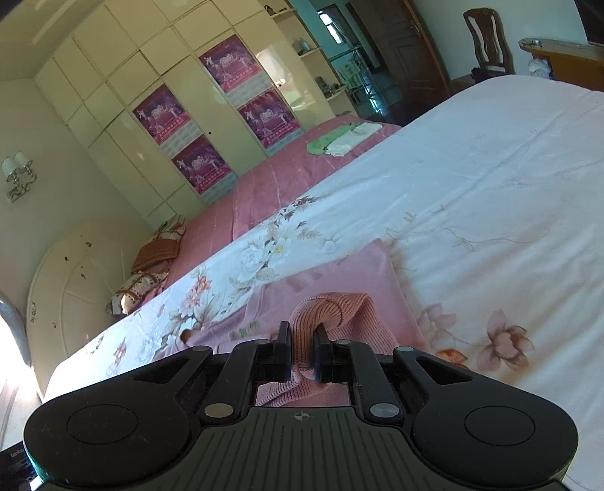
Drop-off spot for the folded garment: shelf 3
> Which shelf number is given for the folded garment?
Shelf 3
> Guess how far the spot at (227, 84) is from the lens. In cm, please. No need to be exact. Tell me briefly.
It's 207 centimetres away.
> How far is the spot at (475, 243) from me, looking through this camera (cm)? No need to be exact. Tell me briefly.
It's 28 centimetres away.
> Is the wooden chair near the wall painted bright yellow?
No, the wooden chair is dark brown.
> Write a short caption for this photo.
A black gripper holds a pink garment above a bed with a floral sheet.
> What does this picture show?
A tilted view of a bedroom shows a black gripper holding pink fabric over a white floral bed, with cream cabinets, pink bedding and a dark wooden chair in the background.
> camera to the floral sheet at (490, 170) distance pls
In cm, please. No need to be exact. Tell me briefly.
It's about 33 centimetres away.
